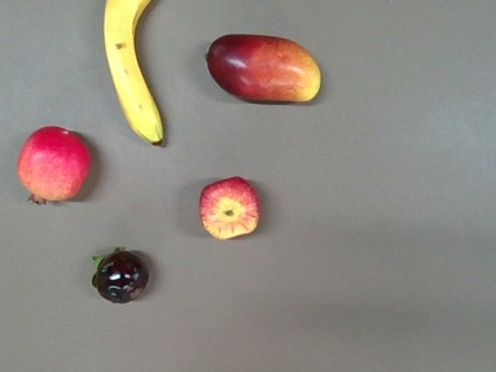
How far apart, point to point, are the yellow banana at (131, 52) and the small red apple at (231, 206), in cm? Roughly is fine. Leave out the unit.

19

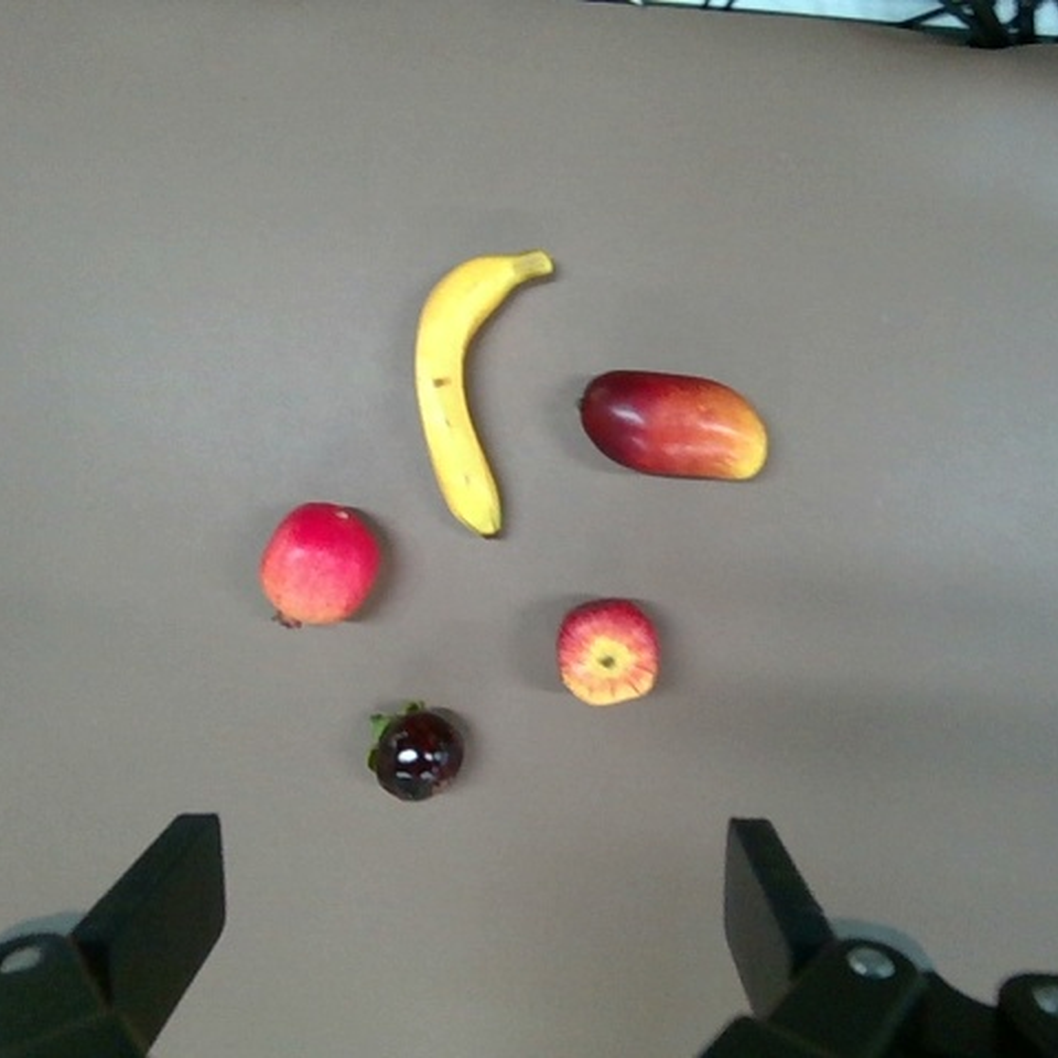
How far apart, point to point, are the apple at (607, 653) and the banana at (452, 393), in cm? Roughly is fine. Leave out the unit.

19

